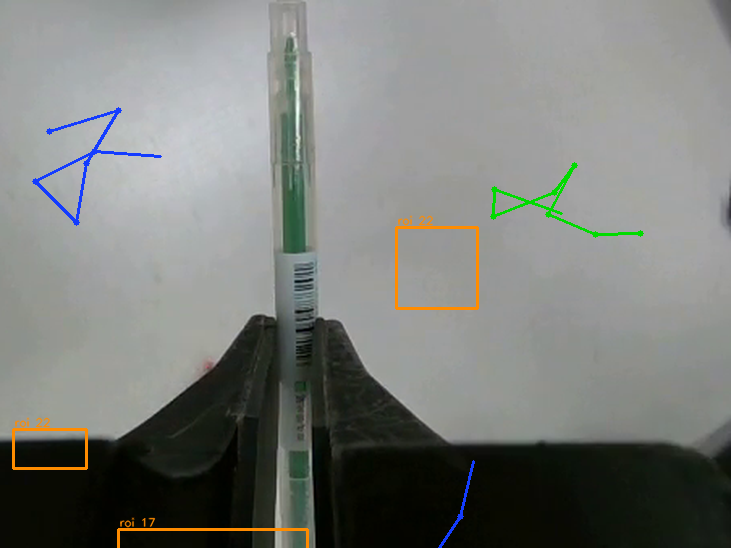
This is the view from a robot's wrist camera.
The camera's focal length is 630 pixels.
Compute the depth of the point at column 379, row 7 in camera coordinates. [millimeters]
374 millimeters

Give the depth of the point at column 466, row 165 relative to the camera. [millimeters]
378 millimeters

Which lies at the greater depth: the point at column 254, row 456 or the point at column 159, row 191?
the point at column 159, row 191

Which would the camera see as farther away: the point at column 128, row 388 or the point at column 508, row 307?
the point at column 508, row 307

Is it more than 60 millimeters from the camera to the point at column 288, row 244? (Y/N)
Y

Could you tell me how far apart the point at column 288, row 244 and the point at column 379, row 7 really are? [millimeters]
276 millimeters

